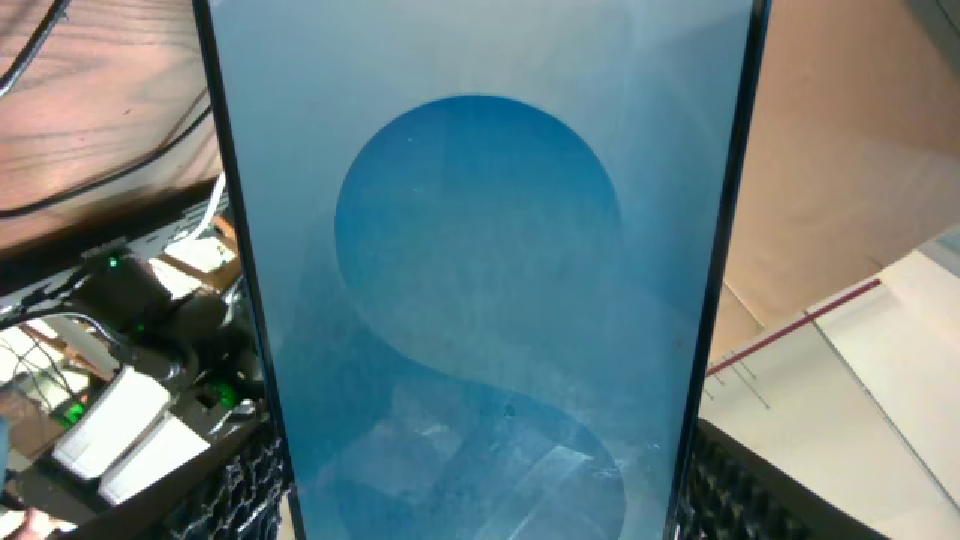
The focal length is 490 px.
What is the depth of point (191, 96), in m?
0.40
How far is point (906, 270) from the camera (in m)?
2.72
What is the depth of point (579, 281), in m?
0.08
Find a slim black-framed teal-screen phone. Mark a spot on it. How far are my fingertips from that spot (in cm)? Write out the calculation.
Where the fingertips would meet: pixel (478, 443), depth ≈ 9.5 cm
Slim black-framed teal-screen phone: pixel (482, 147), depth ≈ 7.3 cm
Forward = object depth - fingertip depth = 7.3 - 9.5 = -2.2 cm
Right of the fingertips ≈ 0.1 cm
Down from the fingertips ≈ -5.2 cm
Straight-line distance = sqrt(forward^2 + right^2 + down^2) = sqrt((-2.2)^2 + 0.1^2 + (-5.2)^2) = 5.6 cm
